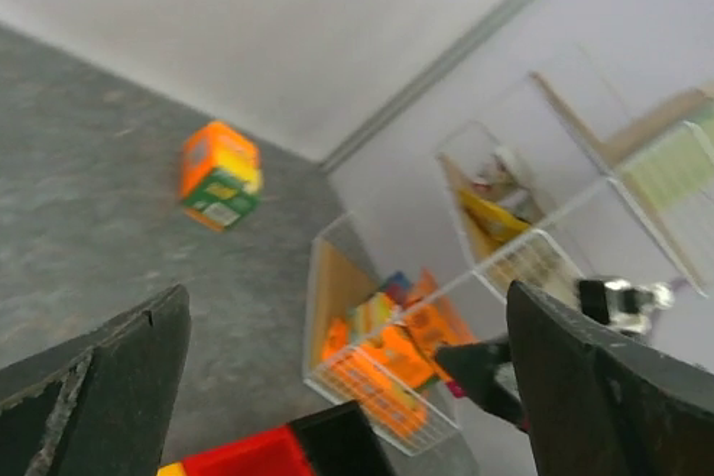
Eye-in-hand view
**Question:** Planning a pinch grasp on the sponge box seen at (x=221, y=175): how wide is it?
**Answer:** 3.9 in wide.

